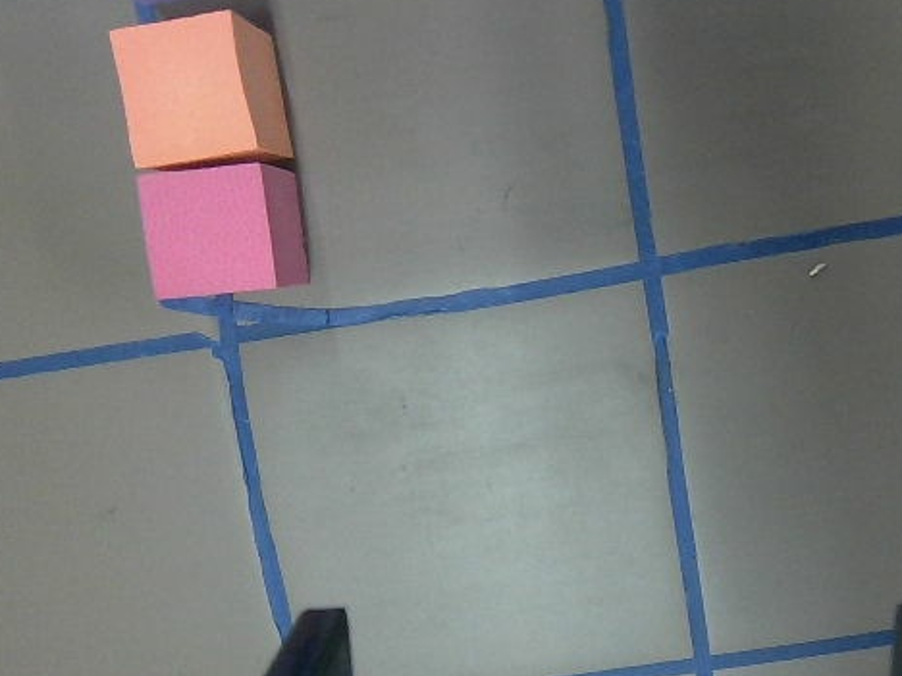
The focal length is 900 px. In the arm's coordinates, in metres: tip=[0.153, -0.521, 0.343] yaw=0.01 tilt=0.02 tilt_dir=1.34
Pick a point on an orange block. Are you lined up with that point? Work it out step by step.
Orange block: pixel (201, 79)
Spot straight below the gripper: (589, 355)
Error right in the image ≈ -0.180 m
Error up in the image ≈ 0.141 m
Image right, in the arm's axes = (cos(yaw), sin(yaw)) = (cos(0.01), sin(0.01)) = (1.000, 0.010)
Image up, in the arm's axes = (-sin(yaw), cos(yaw)) = (-0.010, 1.000)
Move = error right · image right + error up · image up = -0.180 · (1.000, 0.010) + 0.141 · (-0.010, 1.000) = (-0.181, 0.139) m
Goal = tip + move = (0.153, -0.521) + (-0.181, 0.139) = (-0.028, -0.382) m
Length of the move = √((-0.181)² + 0.139²) = 0.228 m
Lined up (within 0.02 m)? 0.228 ≥ 0.02, so no
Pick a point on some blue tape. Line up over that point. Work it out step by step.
Blue tape: pixel (230, 355)
Spot straight below the gripper: (589, 355)
Error right in the image ≈ -0.200 m
Error up in the image ≈ 0.003 m
Image right, in the arm's axes = (cos(yaw), sin(yaw)) = (cos(0.01), sin(0.01)) = (1.000, 0.010)
Image up, in the arm's axes = (-sin(yaw), cos(yaw)) = (-0.010, 1.000)
Move = error right · image right + error up · image up = -0.200 · (1.000, 0.010) + 0.003 · (-0.010, 1.000) = (-0.200, 0.001) m
Goal = tip + move = (0.153, -0.521) + (-0.200, 0.001) = (-0.047, -0.520) m
Length of the move = √((-0.200)² + 0.001²) = 0.200 m
Lined up before the move (within 0.02 m)? 0.200 ≥ 0.02, so no
